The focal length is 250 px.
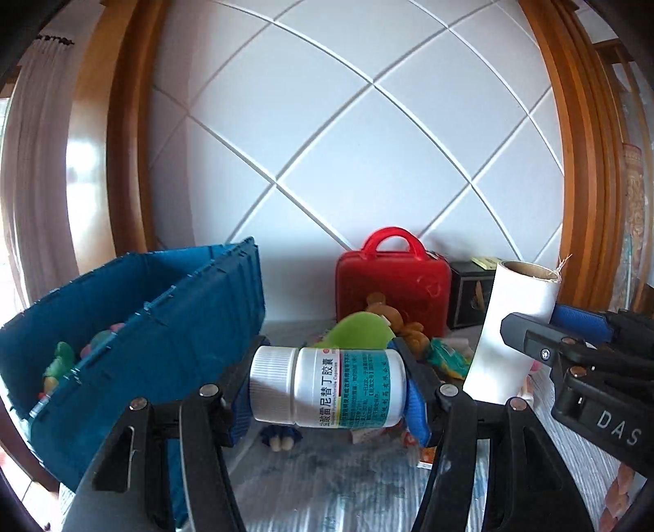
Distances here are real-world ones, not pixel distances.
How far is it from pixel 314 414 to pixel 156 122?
979 mm

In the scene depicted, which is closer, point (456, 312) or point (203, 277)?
point (203, 277)

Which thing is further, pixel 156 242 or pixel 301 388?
pixel 156 242

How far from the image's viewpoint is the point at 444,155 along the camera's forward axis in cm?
63.3

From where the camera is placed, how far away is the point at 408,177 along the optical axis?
2.182 feet

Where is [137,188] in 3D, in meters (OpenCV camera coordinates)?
(-0.580, -0.272, 0.580)

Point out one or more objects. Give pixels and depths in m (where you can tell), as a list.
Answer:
- blue crate (135, 327): 0.193 m
- white pill bottle (327, 387): 0.086 m
- roll (505, 358)
- green ball (360, 332): 0.439 m

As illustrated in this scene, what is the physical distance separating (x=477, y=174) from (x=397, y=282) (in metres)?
0.46

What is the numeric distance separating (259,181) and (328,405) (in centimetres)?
71.1

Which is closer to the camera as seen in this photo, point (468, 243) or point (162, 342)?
point (162, 342)

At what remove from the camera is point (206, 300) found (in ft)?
1.04

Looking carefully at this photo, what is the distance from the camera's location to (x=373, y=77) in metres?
0.56

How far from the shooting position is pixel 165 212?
0.71m

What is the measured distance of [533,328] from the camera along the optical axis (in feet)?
0.31

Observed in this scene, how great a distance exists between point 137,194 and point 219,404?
0.81 meters

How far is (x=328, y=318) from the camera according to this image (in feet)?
2.70

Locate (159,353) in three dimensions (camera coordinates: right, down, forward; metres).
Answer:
(-0.172, 0.079, 0.210)

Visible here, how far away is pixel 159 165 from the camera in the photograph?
65.8cm
